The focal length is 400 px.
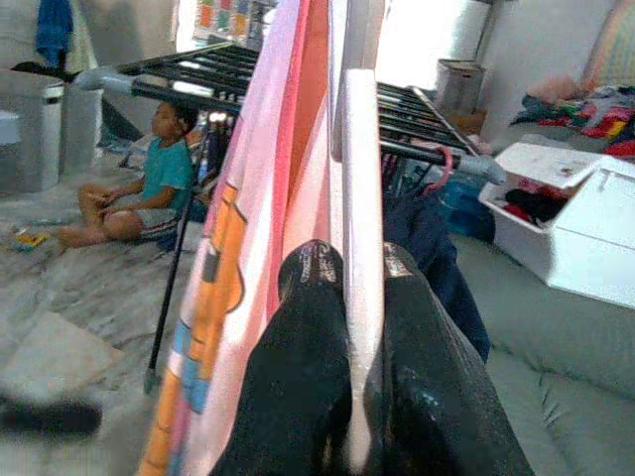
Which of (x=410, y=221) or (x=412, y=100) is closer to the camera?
(x=410, y=221)

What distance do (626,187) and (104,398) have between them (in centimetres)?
125.8

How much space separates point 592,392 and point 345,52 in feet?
3.31

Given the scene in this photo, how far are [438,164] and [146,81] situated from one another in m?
0.39

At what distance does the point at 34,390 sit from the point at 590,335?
1.27 metres

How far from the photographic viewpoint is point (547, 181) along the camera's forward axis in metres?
0.83

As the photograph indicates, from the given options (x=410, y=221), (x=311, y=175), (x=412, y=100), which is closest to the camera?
(x=311, y=175)

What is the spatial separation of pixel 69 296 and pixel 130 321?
0.24 meters

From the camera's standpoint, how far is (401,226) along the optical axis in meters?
0.49

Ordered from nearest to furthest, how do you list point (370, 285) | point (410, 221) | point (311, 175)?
point (370, 285) → point (311, 175) → point (410, 221)

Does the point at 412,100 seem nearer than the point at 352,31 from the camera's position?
No

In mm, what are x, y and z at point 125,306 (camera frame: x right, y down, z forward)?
(-631, 234, 1305)

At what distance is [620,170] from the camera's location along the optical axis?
2.540 feet

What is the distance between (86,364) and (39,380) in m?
0.11

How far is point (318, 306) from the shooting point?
0.07m

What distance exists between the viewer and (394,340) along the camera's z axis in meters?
0.06

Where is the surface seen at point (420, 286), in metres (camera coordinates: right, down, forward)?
(0.018, 0.009, 0.071)

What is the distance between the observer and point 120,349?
1.14 metres

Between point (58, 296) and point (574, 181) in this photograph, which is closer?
point (574, 181)

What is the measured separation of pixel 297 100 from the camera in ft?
0.56

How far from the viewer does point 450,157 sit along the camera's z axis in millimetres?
507

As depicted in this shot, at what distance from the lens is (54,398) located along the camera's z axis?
3.123 ft

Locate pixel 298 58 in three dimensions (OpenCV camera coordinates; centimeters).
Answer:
(-0.8, -7.4, 16.7)
